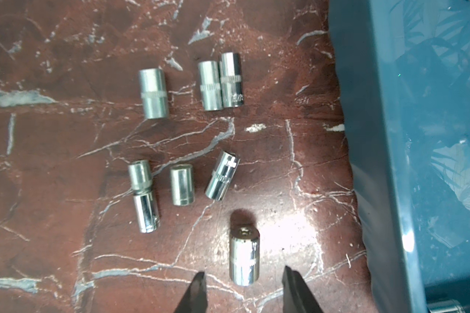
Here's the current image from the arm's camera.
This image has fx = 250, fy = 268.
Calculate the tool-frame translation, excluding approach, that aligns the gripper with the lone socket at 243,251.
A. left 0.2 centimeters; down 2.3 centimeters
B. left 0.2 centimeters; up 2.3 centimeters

A

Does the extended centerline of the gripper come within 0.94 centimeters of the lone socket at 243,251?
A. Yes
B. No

B

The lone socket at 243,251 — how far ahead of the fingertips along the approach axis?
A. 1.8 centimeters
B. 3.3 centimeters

B

